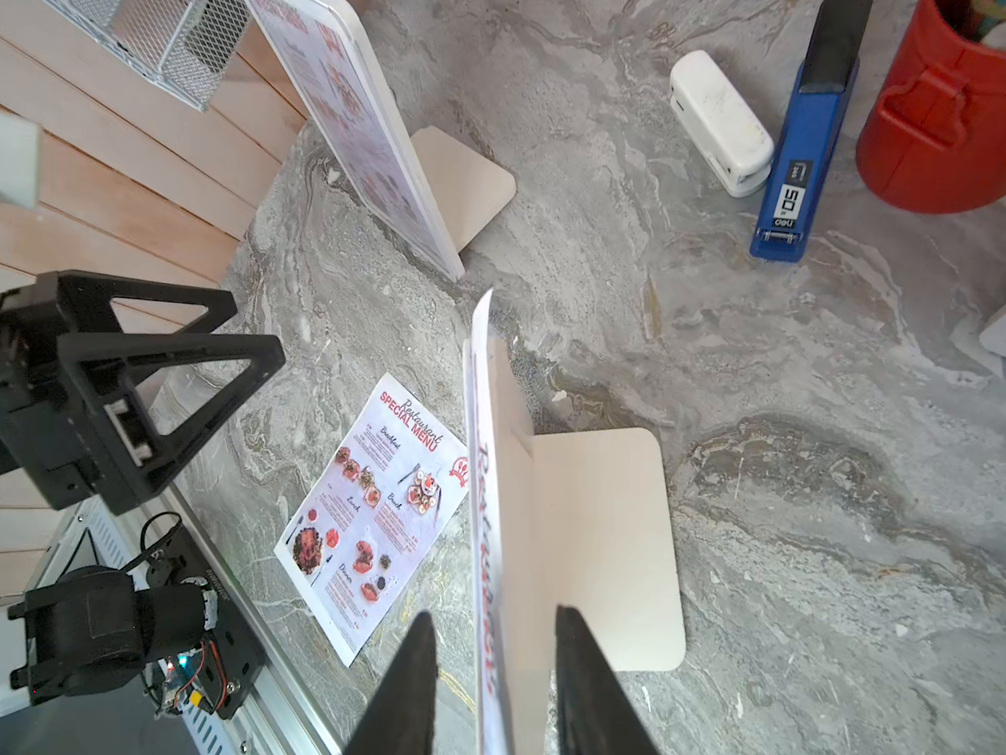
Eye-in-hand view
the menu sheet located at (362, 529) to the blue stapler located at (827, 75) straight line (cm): 47.4
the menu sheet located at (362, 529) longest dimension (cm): 20.7
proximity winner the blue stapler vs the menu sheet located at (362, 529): blue stapler
